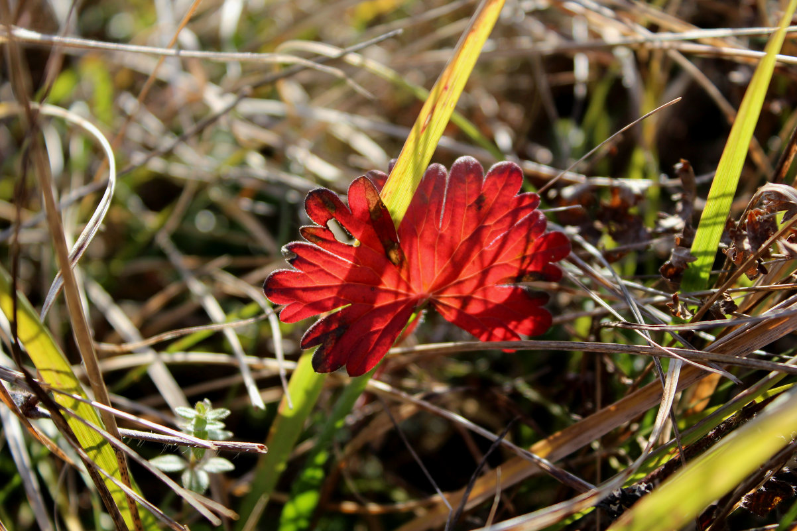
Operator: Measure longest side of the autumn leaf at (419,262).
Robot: Around 3.8 cm.
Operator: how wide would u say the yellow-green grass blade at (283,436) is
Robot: Around 0.4 cm.
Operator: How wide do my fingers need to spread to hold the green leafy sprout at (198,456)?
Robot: Around 1.2 cm.
